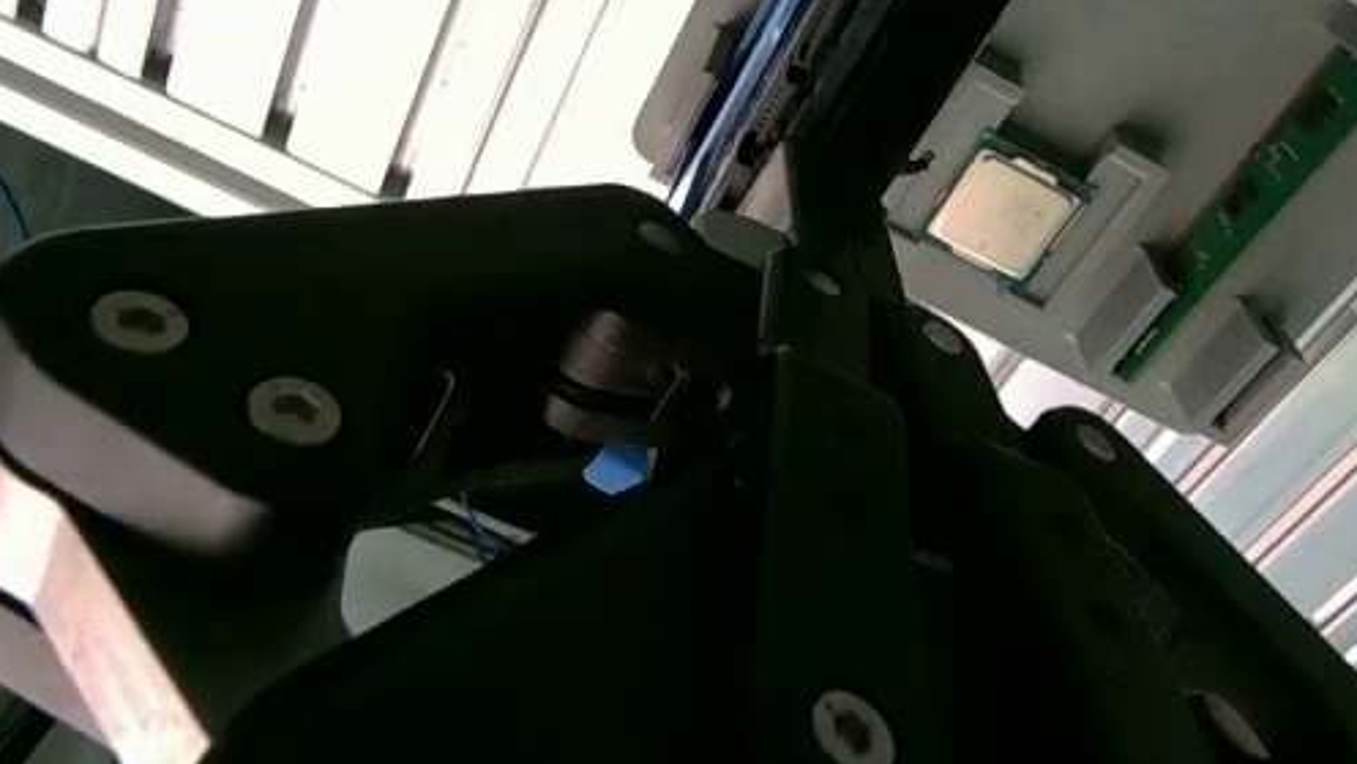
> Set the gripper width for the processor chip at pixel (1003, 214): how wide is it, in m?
Best guess: 0.032 m.
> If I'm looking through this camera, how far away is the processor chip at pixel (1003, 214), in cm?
30.0 cm from the camera.
